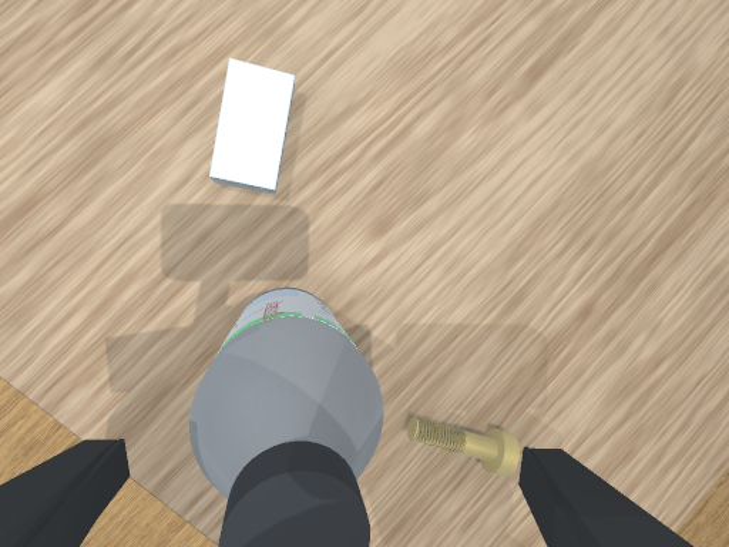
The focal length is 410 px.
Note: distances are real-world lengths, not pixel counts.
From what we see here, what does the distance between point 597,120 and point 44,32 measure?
0.369m

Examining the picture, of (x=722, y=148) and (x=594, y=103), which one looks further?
(x=722, y=148)

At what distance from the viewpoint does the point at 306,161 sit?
27.3 cm

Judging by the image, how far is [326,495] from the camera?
8.3 centimetres

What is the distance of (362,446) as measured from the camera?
0.121 metres

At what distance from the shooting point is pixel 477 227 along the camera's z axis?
0.984ft

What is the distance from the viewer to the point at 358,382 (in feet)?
0.435

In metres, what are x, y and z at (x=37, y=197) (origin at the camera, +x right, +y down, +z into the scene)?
(-0.193, -0.045, 0.245)

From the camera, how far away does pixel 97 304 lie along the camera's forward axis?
0.254 m

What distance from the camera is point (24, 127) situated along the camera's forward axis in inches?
9.49

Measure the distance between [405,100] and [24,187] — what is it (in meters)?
0.240

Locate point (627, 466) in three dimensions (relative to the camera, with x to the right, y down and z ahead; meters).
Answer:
(0.214, 0.157, 0.338)

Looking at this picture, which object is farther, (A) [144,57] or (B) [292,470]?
(A) [144,57]

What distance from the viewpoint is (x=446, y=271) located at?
0.297 meters

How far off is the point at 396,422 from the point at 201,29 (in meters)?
0.289

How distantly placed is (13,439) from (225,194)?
1.056m

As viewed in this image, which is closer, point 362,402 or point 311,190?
point 362,402
